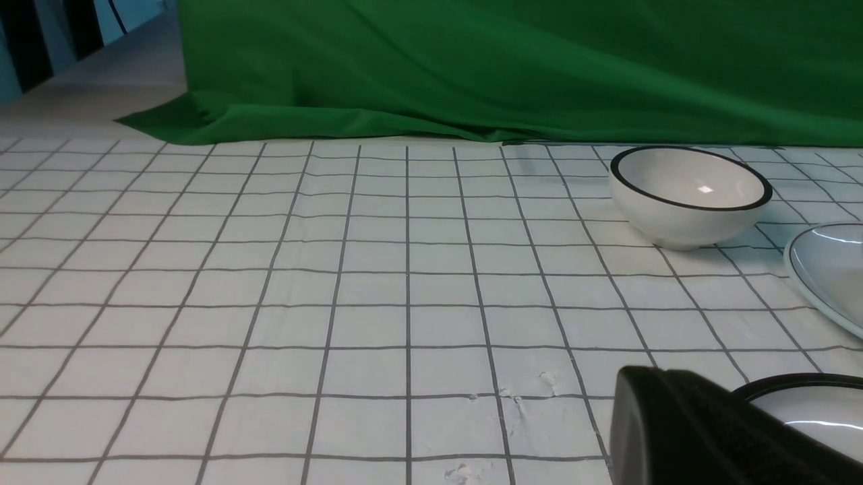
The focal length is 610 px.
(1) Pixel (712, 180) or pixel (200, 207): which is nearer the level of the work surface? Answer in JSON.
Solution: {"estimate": "pixel (200, 207)"}
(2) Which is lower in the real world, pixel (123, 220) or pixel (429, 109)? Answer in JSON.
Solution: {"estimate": "pixel (123, 220)"}
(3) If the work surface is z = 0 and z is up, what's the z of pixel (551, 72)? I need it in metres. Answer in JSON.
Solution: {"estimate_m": 0.071}
